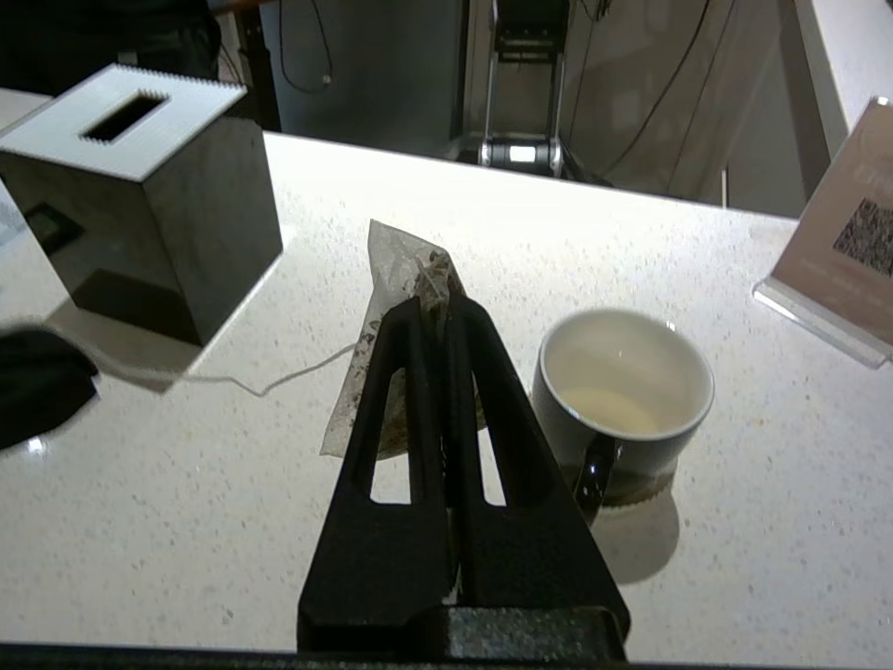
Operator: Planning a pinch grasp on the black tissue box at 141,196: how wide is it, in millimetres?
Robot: About 184 mm across.
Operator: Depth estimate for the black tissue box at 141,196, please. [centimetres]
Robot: I'd estimate 36.4 cm.
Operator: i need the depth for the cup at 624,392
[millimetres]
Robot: 335 mm.
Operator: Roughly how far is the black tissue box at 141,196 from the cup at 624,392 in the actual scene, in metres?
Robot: They're about 0.312 m apart.
